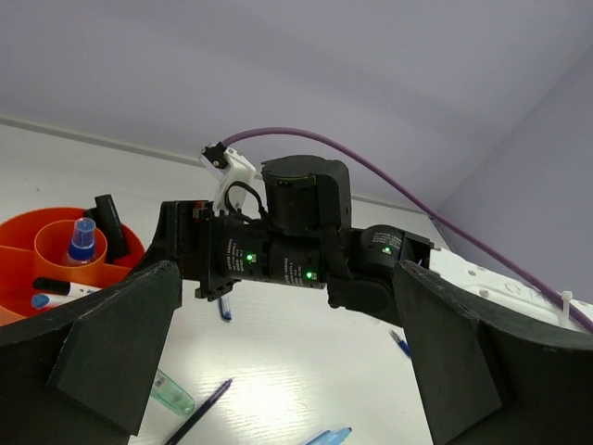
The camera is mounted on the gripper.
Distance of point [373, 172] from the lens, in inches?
36.4
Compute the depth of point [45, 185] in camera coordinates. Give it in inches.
20.5
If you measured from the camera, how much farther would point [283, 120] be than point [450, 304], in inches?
25.8
